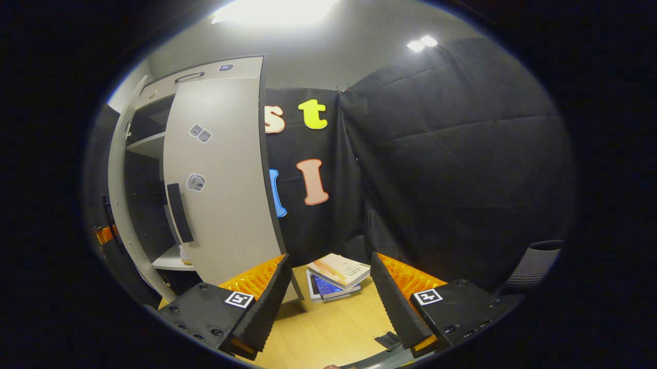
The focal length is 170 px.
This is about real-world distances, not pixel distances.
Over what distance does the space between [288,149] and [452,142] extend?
2.829 ft

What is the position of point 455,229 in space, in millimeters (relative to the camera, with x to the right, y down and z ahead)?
(575, 212, 558)

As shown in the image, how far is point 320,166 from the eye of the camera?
102.8 centimetres

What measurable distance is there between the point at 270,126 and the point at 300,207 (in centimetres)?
57.9

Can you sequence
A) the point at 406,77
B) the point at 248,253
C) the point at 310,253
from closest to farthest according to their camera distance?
the point at 248,253
the point at 406,77
the point at 310,253

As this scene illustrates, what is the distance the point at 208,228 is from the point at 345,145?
3.405 feet

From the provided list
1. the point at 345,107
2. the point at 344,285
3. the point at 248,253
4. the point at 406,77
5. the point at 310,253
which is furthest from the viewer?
the point at 345,107

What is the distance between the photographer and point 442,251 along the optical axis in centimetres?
62.0

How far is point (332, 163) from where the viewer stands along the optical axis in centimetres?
109.2

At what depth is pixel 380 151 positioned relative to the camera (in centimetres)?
89.5

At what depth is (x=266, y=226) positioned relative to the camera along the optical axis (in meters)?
0.358

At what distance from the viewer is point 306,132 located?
3.290 feet

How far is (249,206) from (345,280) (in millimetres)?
468

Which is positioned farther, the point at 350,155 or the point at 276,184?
the point at 350,155

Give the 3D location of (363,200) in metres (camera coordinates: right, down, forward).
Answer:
(0.245, 0.097, 1.119)

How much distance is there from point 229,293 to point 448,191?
30.52 inches

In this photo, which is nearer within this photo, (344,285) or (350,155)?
(344,285)

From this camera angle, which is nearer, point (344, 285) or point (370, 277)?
point (344, 285)

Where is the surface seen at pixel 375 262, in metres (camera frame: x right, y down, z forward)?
(0.042, 0.074, 0.127)

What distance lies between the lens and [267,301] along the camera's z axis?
0.234ft

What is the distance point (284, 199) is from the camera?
87.2 cm

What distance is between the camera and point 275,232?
0.369 meters

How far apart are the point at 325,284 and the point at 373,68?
166.0cm
